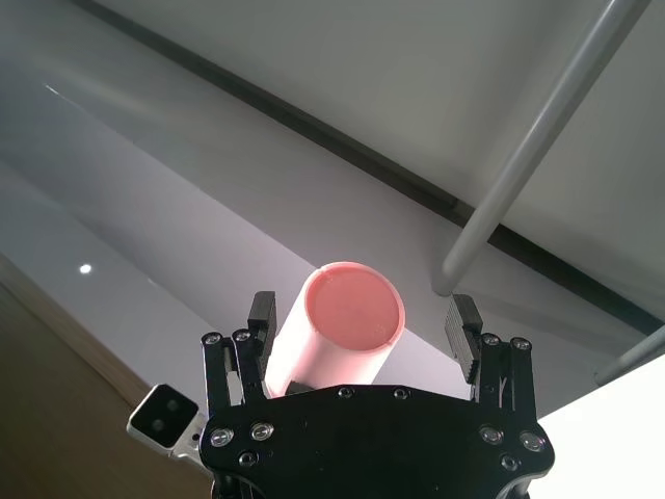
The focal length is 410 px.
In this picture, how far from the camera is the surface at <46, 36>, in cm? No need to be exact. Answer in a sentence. Relative to the camera, the surface at <46, 36> sits at a depth of 125 centimetres.
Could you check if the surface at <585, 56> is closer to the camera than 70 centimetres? Yes.
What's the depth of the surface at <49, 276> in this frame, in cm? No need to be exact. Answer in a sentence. The distance between the lens and the surface at <49, 276> is 132 centimetres.
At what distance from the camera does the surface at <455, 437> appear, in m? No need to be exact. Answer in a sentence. The surface at <455, 437> appears at a camera distance of 0.10 metres.
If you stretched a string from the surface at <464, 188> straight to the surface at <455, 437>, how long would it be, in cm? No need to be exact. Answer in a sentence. In the real scene, the surface at <464, 188> and the surface at <455, 437> are separated by 92 centimetres, point to point.
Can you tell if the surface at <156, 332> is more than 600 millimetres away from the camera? Yes.
